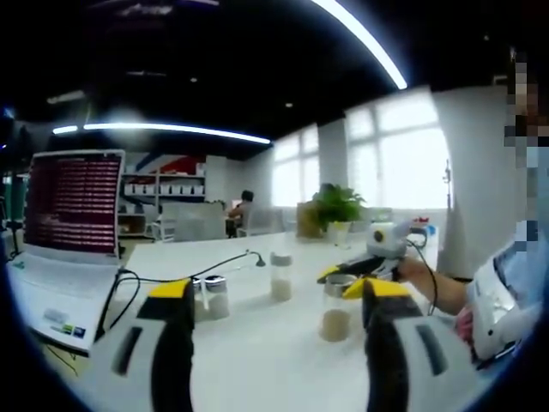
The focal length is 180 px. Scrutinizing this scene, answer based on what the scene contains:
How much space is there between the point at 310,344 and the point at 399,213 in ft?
7.988

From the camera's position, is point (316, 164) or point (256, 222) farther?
point (316, 164)

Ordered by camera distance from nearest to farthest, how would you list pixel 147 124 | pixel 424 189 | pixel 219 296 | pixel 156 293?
pixel 156 293 → pixel 219 296 → pixel 424 189 → pixel 147 124

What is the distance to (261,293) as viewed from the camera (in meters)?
0.445

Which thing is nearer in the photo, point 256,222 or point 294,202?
point 256,222

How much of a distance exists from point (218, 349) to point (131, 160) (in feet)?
18.456

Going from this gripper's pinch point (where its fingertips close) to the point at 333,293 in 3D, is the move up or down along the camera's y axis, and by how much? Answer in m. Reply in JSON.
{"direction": "down", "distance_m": 0.093}

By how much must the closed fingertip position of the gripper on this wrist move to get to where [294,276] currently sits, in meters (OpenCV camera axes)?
(0.053, 0.197, 0.449)

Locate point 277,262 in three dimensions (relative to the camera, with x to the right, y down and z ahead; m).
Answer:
(-0.005, 0.139, 0.413)

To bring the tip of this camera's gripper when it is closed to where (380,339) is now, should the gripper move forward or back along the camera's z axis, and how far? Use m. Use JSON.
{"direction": "back", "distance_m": 0.072}

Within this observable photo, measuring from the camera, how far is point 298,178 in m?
3.861

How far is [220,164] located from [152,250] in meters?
4.813

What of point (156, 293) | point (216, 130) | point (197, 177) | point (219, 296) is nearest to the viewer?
point (156, 293)

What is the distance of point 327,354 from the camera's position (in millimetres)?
208

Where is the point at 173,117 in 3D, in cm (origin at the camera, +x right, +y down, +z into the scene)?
(-225.0, -183.8, 298.7)

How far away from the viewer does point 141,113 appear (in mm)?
2457

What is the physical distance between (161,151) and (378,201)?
5.468m

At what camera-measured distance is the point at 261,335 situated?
0.890 ft

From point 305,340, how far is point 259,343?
3.29 inches

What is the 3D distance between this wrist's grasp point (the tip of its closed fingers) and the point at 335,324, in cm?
22.6

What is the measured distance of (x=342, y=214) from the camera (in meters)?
1.104

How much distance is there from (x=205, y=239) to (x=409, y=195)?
255.3 cm

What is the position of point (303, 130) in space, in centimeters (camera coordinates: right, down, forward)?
(52.4, -163.0, 375.1)

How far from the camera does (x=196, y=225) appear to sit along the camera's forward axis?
1.535 meters

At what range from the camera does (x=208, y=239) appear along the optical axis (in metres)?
1.575

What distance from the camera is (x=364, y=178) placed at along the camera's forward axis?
2574 mm

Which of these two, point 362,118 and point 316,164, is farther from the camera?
point 316,164
